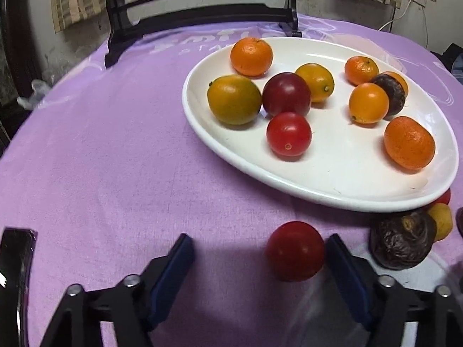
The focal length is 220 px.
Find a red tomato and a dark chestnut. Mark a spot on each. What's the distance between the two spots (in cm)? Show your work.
Red tomato: pixel (294, 250), depth: about 9.5 cm
Dark chestnut: pixel (402, 243), depth: about 9.9 cm
Gap across the image: about 6.4 cm
Depth gap = 9.9 - 9.5 = 0.4 cm
Total distance = sqrt(gap across the image^2 + depth gap^2) = sqrt(6.4^2 + 0.4^2) = 6.4 cm
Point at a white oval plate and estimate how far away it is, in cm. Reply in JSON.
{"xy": [332, 180], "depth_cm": 13.7}
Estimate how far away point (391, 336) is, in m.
0.04
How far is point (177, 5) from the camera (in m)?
0.69
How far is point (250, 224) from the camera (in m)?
0.13
